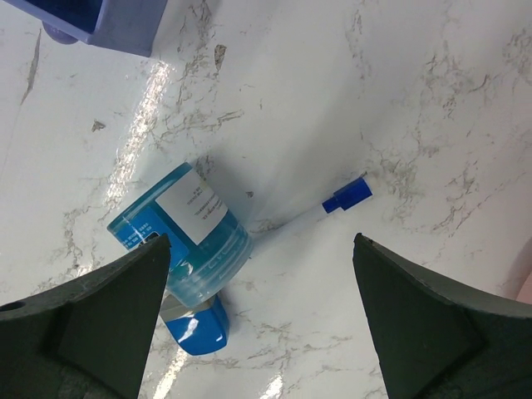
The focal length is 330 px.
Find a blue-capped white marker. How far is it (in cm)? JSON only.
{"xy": [332, 206], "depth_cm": 22.7}
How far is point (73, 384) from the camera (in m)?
0.075
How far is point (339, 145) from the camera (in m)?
0.224
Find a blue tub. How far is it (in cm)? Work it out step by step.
Pixel: (192, 229)
Endpoints: (145, 193), (226, 283)
Span in the image = sqrt((226 - 145)^2 + (283 - 193)^2) = 121 px
Physical span ≈ 7.0 cm
Distance = focal length * physical span / span in the image = 330 * 7.0 / 121 = 19.1 cm
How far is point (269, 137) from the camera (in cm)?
22.5
